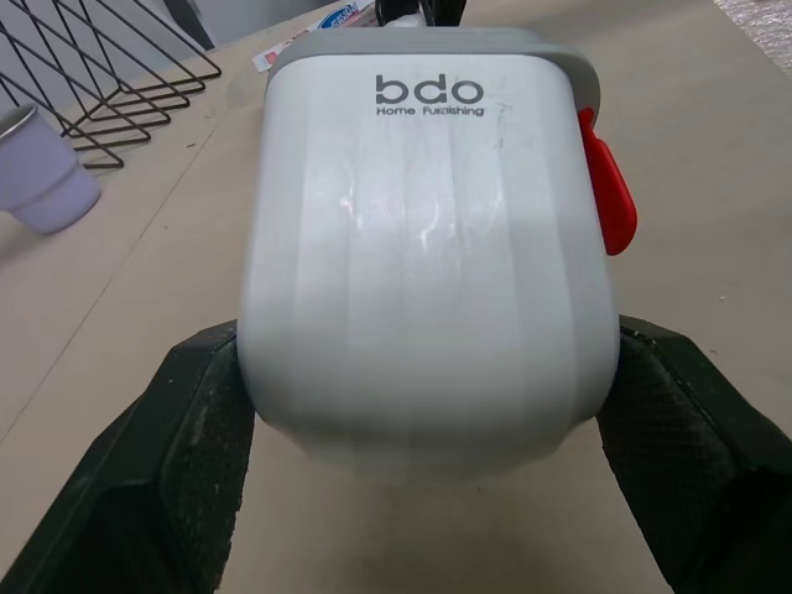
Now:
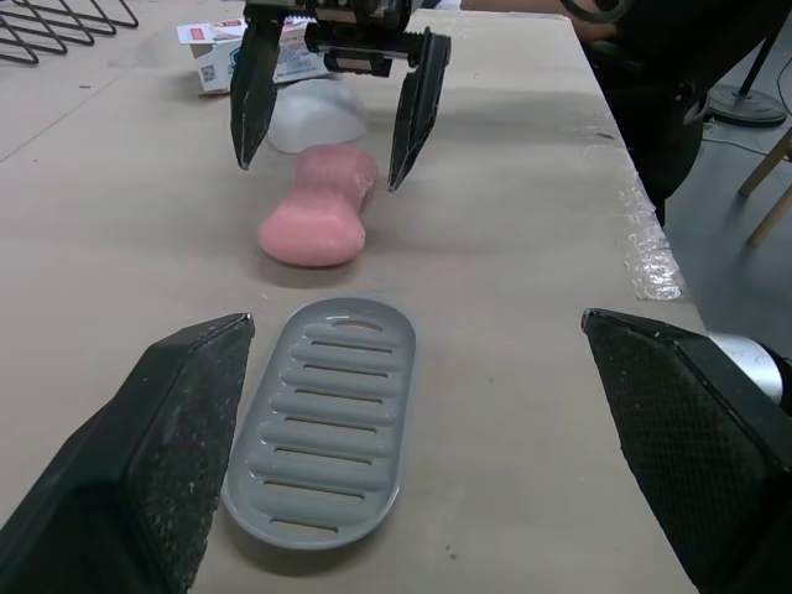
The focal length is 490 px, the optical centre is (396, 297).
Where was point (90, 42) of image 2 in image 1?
[187, 103]
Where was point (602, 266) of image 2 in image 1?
out of view
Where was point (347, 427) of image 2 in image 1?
hidden
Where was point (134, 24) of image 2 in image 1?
[218, 72]
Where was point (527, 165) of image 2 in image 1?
[678, 65]
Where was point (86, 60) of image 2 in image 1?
[186, 120]
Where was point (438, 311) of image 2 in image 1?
[624, 276]
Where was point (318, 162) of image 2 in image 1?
hidden
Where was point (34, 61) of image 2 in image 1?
[147, 137]
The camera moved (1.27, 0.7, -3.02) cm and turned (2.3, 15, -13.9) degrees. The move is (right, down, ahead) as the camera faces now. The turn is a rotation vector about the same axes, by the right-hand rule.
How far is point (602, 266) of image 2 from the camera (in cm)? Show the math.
In image 1: out of view, so can't triangulate
Depth ≈ 22.7 cm
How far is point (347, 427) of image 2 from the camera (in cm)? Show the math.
In image 1: hidden, so can't triangulate
Depth ≈ 16.4 cm
